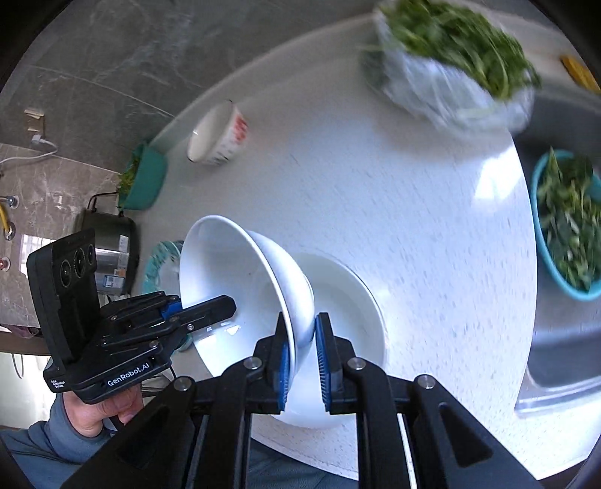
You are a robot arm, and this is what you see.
Is the surface at (134, 271) less than 100 cm out from the lens? Yes
Of the surface at (171, 212) and the surface at (419, 307), which sits deeper in the scene? the surface at (171, 212)
Range to the surface at (131, 121)? Round it. Approximately 37 cm.
